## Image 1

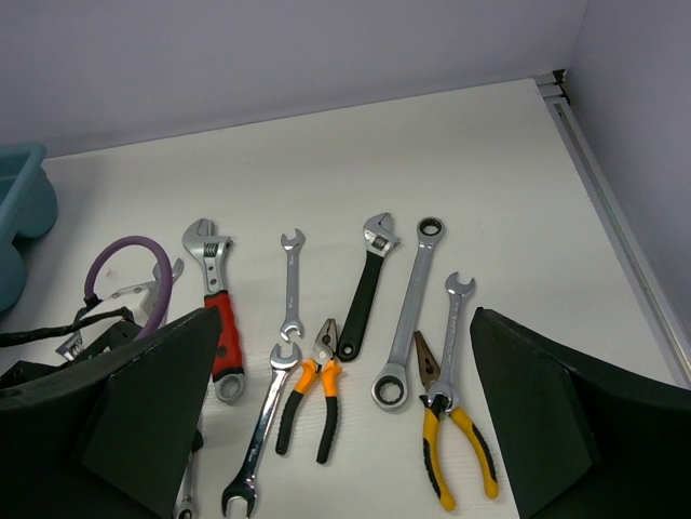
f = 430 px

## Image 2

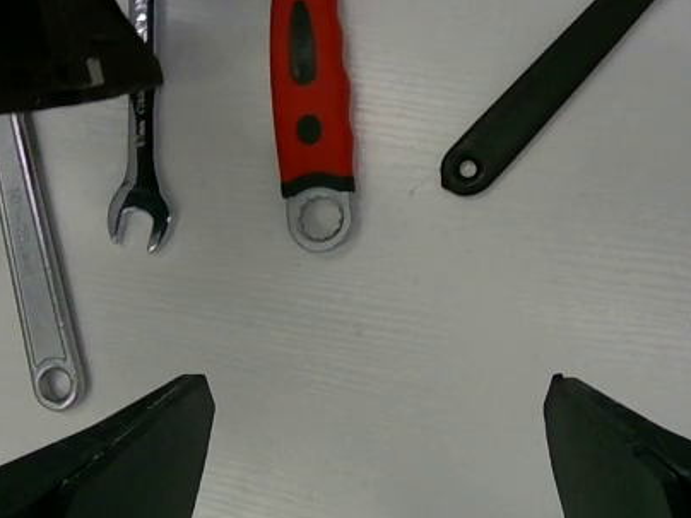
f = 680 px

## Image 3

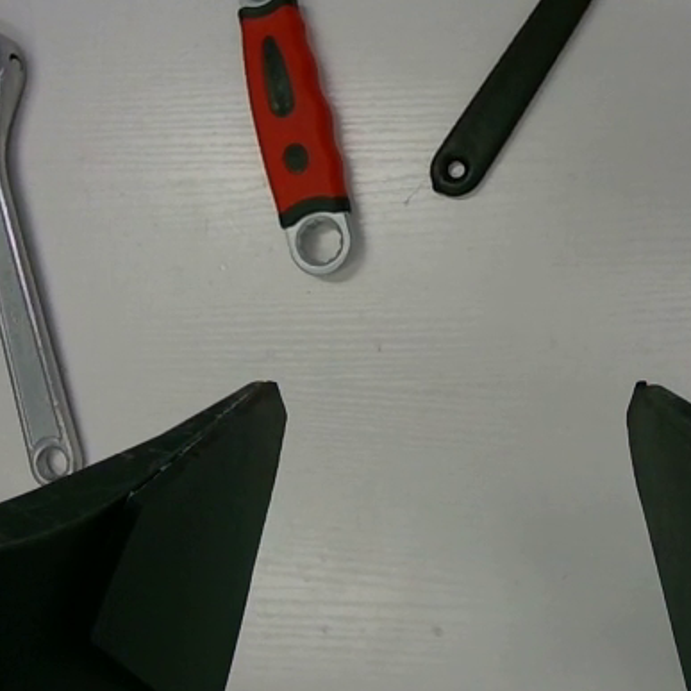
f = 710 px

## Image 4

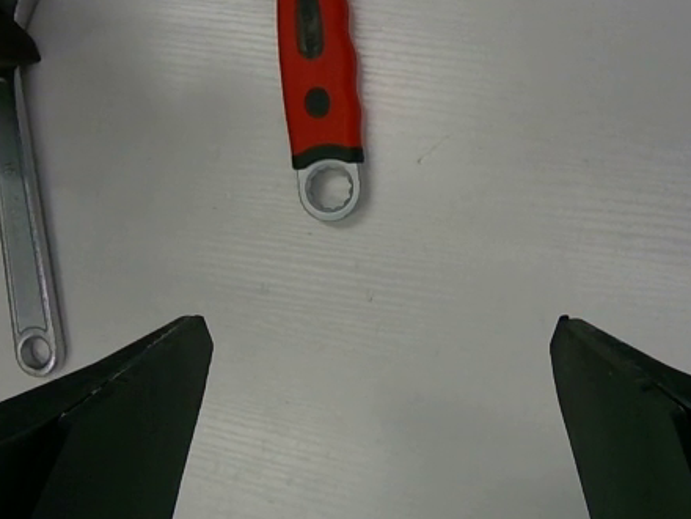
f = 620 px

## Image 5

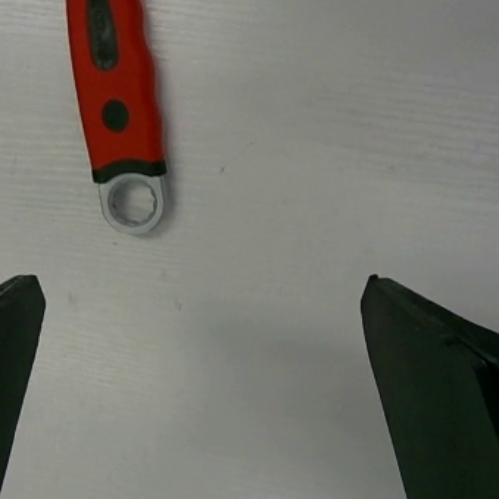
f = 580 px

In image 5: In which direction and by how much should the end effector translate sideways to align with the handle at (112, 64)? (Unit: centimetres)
left by 3.8 cm
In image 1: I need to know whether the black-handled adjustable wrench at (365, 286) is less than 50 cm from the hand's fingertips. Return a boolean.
true
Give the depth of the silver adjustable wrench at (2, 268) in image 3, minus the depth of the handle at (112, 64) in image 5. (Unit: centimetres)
10.5 cm
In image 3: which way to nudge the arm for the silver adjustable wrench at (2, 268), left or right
left
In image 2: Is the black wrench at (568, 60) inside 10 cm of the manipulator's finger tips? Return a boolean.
false
